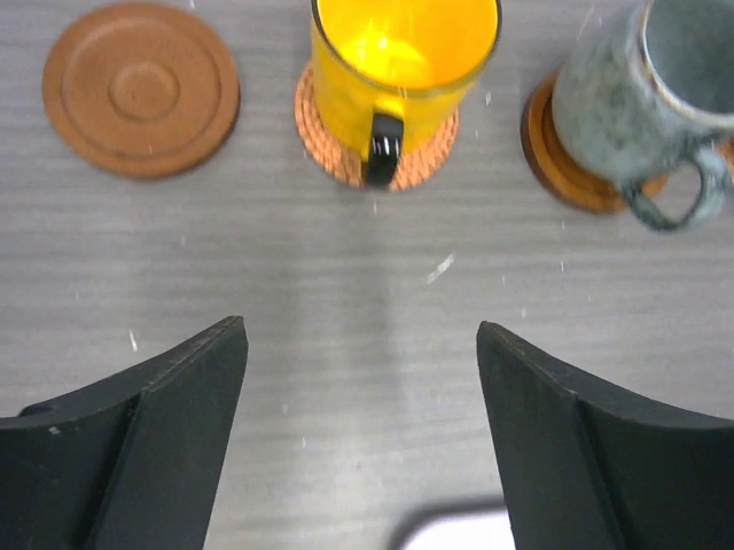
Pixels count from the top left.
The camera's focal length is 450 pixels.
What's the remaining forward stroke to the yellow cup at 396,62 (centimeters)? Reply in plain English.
About 19.2 cm along the axis.
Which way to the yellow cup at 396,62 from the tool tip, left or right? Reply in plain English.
For the yellow cup at 396,62, it's right.
